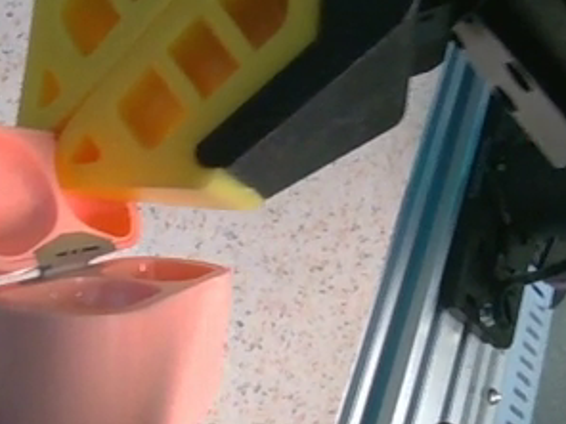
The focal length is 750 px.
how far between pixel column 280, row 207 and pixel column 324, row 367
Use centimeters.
About 8.5 cm, straight-line.
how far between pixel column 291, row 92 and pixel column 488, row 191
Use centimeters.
About 41.3 cm, straight-line.
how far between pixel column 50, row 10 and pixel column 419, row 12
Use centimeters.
About 5.8 cm, straight-line.
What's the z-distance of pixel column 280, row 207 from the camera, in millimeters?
About 375 mm from the camera.
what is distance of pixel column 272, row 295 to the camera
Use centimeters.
About 36.6 cm.
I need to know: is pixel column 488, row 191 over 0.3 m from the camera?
yes
